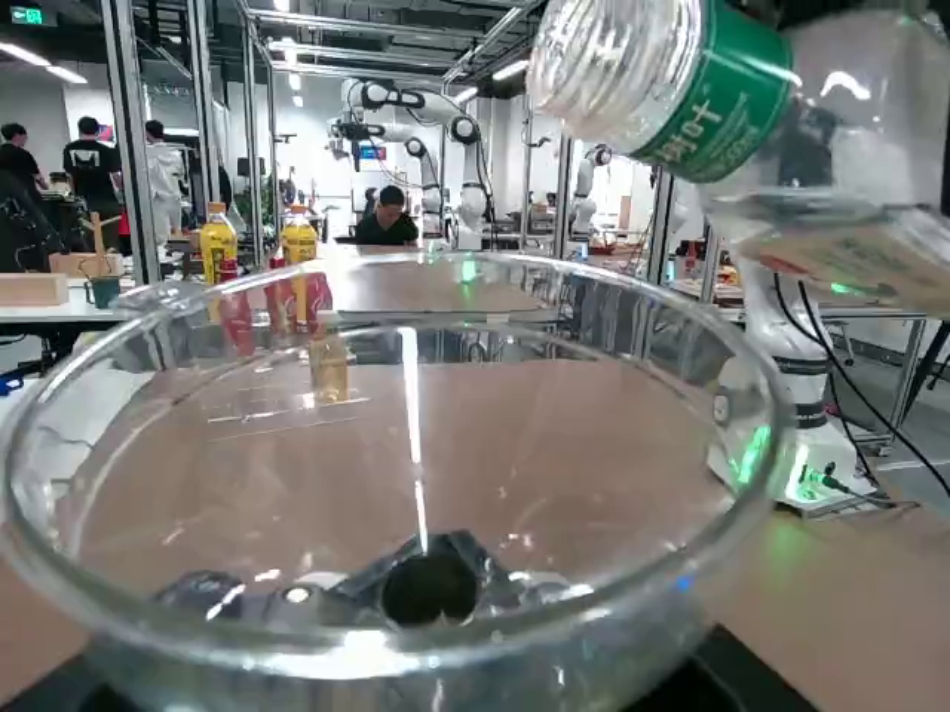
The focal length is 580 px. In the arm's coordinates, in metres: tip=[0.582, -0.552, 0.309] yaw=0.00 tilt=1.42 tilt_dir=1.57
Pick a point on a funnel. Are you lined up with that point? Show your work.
Funnel: at (403, 447)
Where the gripper would land if lowered vertically: (447, 550)
Error right in the picture ≈ -0.014 m
Error up in the picture ≈ 0.010 m
Picture right, in the arm's axes = (cos(yaw), sin(yaw)) = (cos(0.00), sin(0.00)) = (1.000, 0.000)
Picture up, in the arm's axes = (-sin(yaw), cos(yaw)) = (0.000, 1.000)
Move = error right × picture right + error up × picture up = -0.014 × (1.000, 0.000) + 0.010 × (0.000, 1.000) = (-0.014, 0.010) m
New position = tip + move = (0.582, -0.552) + (-0.014, 0.010) = (0.568, -0.542) m
Distance to move = √((-0.014)² + 0.010²) = 0.017 m
Lined up (within 0.02 m)? 0.017 < 0.02, so yes
